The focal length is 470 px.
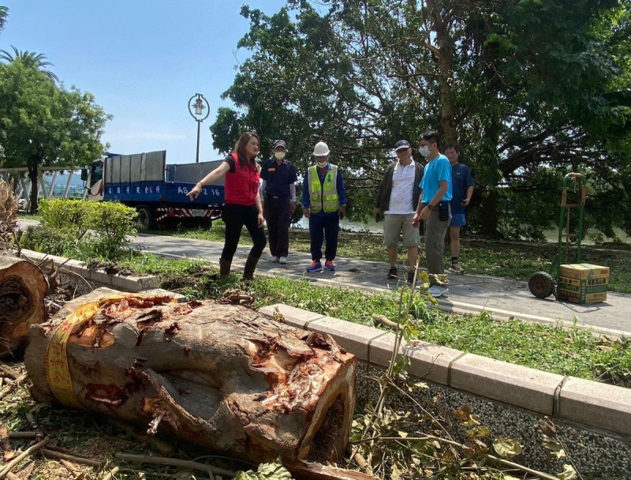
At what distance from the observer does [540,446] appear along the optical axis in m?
2.19

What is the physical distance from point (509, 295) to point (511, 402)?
3344 mm

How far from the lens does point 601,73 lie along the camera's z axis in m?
7.28

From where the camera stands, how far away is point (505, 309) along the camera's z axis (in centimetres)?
451

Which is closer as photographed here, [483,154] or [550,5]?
[550,5]

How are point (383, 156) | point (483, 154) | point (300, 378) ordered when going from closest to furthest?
point (300, 378) < point (483, 154) < point (383, 156)

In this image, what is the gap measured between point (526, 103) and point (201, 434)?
35.7 ft

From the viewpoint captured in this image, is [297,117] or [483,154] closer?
[483,154]

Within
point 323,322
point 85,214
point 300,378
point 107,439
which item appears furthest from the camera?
point 85,214

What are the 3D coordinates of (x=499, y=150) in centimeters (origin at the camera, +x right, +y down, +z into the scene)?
(480, -233, 1234)

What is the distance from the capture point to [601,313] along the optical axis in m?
4.53

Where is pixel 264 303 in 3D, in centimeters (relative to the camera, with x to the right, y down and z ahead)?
(-41, 51, 384)

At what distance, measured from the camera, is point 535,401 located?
85.8 inches

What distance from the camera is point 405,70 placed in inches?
490

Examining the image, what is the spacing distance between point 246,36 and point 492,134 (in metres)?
9.73

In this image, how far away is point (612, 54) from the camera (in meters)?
7.92

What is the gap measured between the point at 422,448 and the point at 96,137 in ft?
108

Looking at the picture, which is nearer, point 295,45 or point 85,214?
point 85,214

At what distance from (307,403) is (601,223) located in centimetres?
1307

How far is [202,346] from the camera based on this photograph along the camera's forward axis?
2234 mm

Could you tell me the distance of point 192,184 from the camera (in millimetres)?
14914

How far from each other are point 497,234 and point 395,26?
6.15 m

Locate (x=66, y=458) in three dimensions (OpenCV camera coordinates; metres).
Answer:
(-1.21, 1.06, 2.30)
